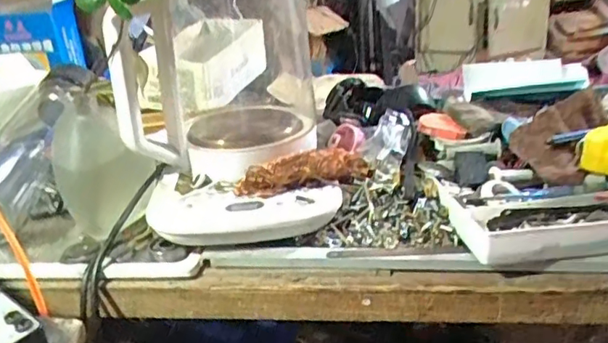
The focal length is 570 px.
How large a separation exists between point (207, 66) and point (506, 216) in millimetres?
345

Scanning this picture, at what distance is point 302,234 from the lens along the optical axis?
0.468m

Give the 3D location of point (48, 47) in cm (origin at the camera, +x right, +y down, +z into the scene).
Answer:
(-40.4, -19.6, 89.7)

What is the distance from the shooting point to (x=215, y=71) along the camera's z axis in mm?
622

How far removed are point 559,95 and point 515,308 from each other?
25.6cm

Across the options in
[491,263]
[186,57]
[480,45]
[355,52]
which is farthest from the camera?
[480,45]

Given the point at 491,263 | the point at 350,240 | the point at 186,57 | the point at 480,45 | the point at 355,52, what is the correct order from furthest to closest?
the point at 480,45 → the point at 355,52 → the point at 186,57 → the point at 350,240 → the point at 491,263

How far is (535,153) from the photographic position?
497 millimetres

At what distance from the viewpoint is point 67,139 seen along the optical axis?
0.492 meters

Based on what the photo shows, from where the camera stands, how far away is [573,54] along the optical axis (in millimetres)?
2540

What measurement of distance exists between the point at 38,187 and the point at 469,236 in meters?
0.423

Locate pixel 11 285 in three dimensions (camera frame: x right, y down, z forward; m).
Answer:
(-0.249, 0.097, 0.484)

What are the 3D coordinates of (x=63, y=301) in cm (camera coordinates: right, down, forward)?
(-20.1, 10.9, 47.5)

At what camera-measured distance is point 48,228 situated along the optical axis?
1.815 ft

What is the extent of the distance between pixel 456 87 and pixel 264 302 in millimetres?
356

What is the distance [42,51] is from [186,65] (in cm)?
41.8

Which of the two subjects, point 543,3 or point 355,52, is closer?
point 355,52

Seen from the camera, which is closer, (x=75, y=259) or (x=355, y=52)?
(x=75, y=259)

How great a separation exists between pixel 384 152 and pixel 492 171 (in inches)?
3.77

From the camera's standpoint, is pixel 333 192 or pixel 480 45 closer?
pixel 333 192

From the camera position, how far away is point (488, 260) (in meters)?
0.412

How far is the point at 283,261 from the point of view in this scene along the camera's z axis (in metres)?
0.452

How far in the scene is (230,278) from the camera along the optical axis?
17.97 inches
